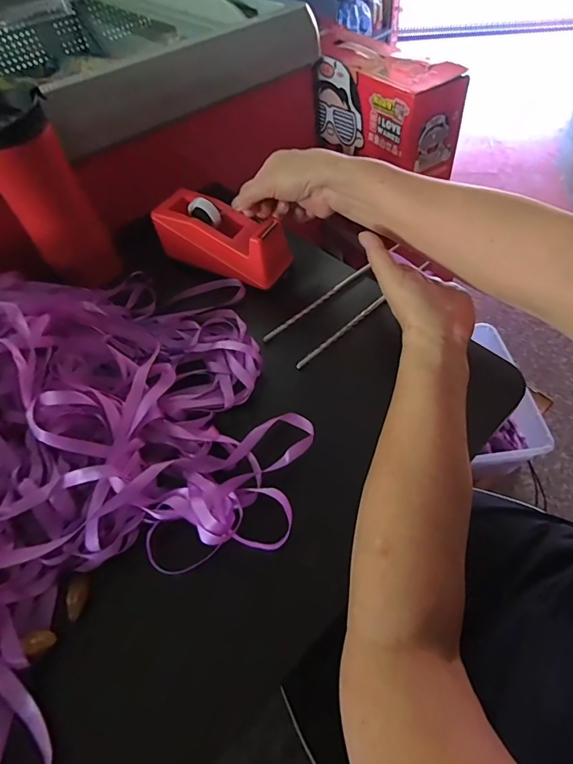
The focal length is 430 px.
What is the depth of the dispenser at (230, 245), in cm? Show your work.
Edges: (150, 213), (291, 262)
Real size ≈ 16.9 cm
Apparent size = sqrt((291 - 150)^2 + (262 - 213)^2) = 149 px
Depth = focal length * real size / apparent size = 430 * 16.9 / 149 = 48.8 cm
